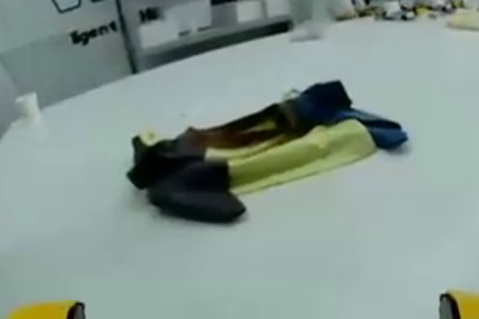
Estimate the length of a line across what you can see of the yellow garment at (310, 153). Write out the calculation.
Physical size ≈ 17.4 cm
Opposite edges: (230, 170), (373, 140)
Size in the image = √((373 - 230)² + (170 - 140)²) = 146 px
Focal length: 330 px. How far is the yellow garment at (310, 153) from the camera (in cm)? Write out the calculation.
Distance = focal length × physical size / size in the image = 330 × 17.4 / 146 = 39.3 cm
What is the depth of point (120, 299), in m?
0.239
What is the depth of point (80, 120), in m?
0.719
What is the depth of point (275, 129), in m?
0.439
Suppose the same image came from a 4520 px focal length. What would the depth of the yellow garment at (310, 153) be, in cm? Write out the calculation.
Distance = focal length × physical size / size in the image = 4520 × 17.4 / 146 = 538.7 cm
